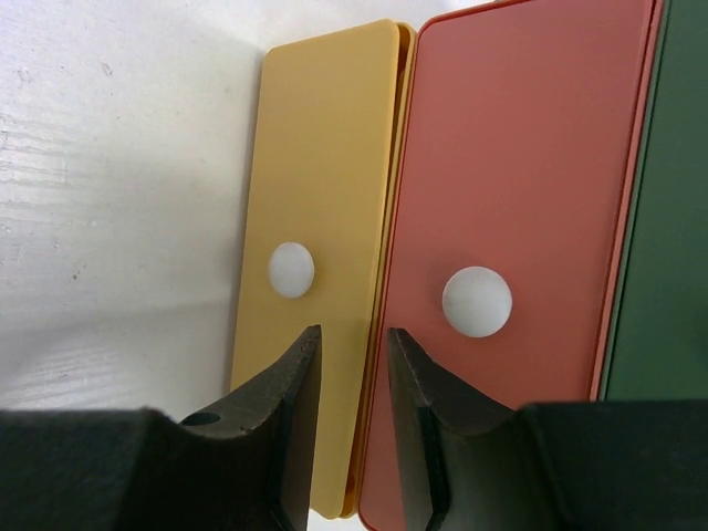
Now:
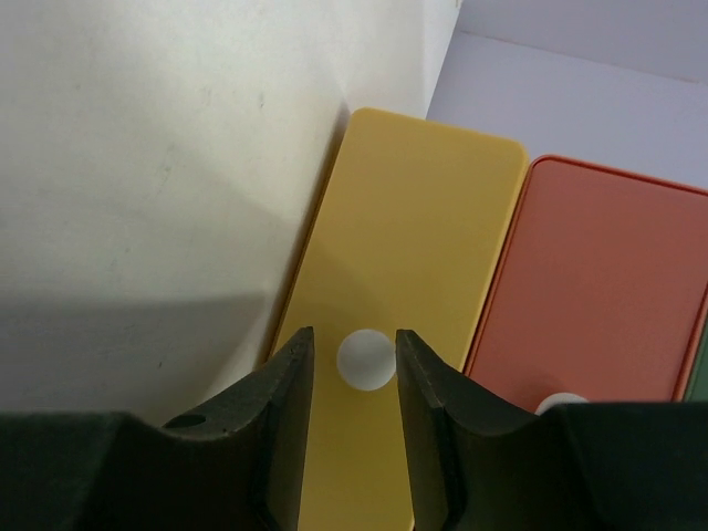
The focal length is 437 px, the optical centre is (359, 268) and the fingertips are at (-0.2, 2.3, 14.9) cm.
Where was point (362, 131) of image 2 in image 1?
[274, 70]
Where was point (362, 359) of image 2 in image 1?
[287, 270]
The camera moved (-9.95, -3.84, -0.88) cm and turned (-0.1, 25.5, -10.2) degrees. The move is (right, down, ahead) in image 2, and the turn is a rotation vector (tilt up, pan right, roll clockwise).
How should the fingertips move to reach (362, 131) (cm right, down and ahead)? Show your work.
Same point in image 1: (274, 70)
Lens distortion: small
Corrected for the turn = (274, 70) rotated by (0.1, -25.5, 10.2) degrees = (86, -4)
Disparity in x = 86 − 362 = -276 px
Pixels from centre = 86 − 359 = -273 px
Depth = (focal length × move right − pixels from centre × move ahead) / disparity = (437 × (-9.95) − (-273) × (-0.88)) / (-276) = (-4348.15 − 240.24) / (-276) = -4588.39 / (-276) = 16.6 cm
Right of the camera = (x − centre x) × depth / focal length = (362 − 359) × 16.6 / 437 = 0.1 cm
Down from the camera = (y − centre y) × depth / focal length = (131 − 268) × 16.6 / 437 = -5.2 cm
Offset = (right, down, depth) − fingertips = (0.1, -5.2, 16.6) − (-0.2, 2.3, 14.9) = (0.3, -7.5, 1.7) cm
Between the fingers? no
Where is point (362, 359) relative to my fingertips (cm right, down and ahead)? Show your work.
Same point in image 1: (287, 270)
Lens distortion: small
Corrected for the turn = (287, 270) rotated by (0.1, -25.5, 10.2) degrees = (57, 234)
Disparity in x = 57 − 362 = -305 px
Pixels from centre = 57 − 359 = -302 px
Depth = (focal length × move right − pixels from centre × move ahead) / disparity = (437 × (-9.95) − (-302) × (-0.88)) / (-305) = (-4348.15 − 265.76) / (-305) = -4613.91 / (-305) = 15.1 cm
Right of the camera = (x − centre x) × depth / focal length = (362 − 359) × 15.1 / 437 = 0.1 cm
Down from the camera = (y − centre y) × depth / focal length = (359 − 268) × 15.1 / 437 = 3.1 cm
Offset = (right, down, depth) − fingertips = (0.1, 3.1, 15.1) − (-0.2, 2.3, 14.9) = (0.3, 0.8, 0.2) cm
Between the fingers? yes
